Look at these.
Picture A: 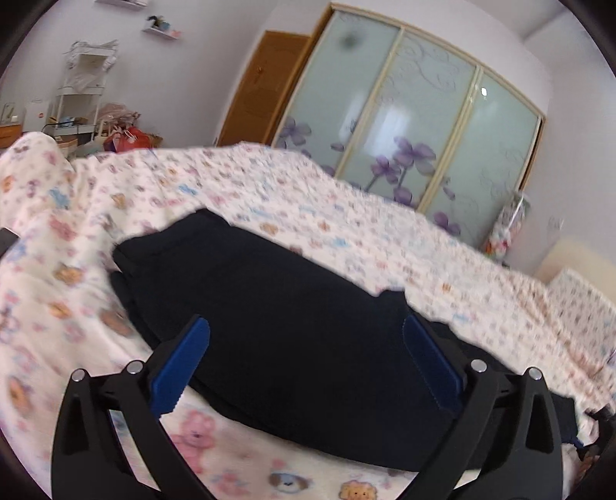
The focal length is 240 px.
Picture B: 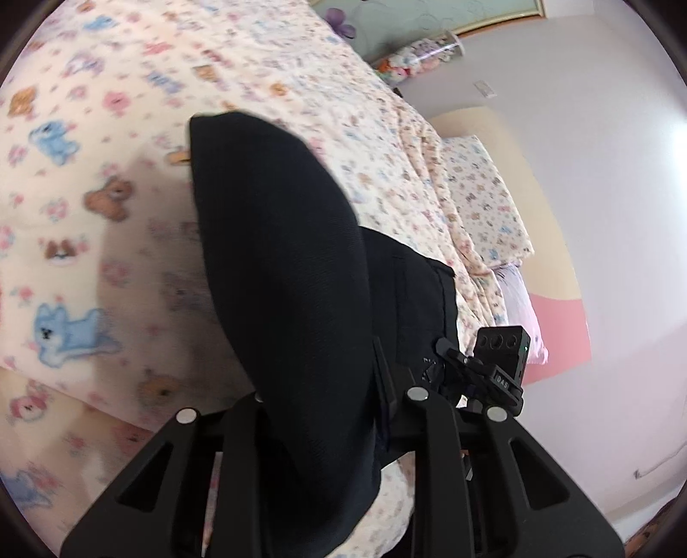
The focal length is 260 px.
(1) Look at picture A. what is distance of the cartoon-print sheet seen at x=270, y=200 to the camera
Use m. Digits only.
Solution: 0.54
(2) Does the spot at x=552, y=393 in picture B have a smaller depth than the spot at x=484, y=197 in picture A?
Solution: yes
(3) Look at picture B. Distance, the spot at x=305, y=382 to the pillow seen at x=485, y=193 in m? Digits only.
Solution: 1.20
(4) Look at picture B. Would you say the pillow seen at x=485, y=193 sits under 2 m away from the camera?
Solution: yes
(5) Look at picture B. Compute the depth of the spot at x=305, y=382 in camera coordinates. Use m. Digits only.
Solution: 0.07
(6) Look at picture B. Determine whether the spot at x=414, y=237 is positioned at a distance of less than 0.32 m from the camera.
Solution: no
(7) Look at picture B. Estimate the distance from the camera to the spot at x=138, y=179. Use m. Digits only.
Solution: 0.13
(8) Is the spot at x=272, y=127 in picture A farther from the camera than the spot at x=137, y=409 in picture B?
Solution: yes
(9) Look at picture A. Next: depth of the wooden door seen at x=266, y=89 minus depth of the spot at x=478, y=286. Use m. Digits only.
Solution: 1.71
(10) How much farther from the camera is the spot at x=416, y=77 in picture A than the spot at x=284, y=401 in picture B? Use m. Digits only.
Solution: 1.51
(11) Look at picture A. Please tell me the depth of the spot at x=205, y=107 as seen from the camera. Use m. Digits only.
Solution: 2.28
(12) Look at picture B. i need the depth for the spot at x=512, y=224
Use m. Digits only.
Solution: 0.94
